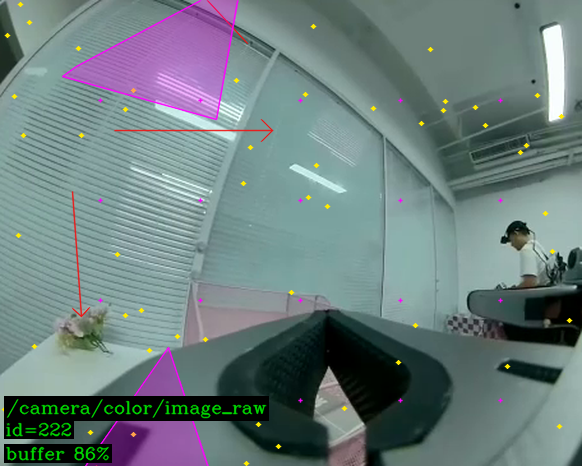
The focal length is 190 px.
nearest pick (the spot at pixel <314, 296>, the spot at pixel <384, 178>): the spot at pixel <314, 296>
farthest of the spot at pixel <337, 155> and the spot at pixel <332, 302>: the spot at pixel <337, 155>
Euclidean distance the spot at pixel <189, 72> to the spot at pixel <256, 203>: 27.3 in
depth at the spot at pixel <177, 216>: 25.3 in
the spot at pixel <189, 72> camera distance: 26.5 in
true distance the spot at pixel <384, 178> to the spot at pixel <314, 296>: 47.7 in
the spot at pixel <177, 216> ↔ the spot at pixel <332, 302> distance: 30.5 in
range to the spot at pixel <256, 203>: 31.3 in
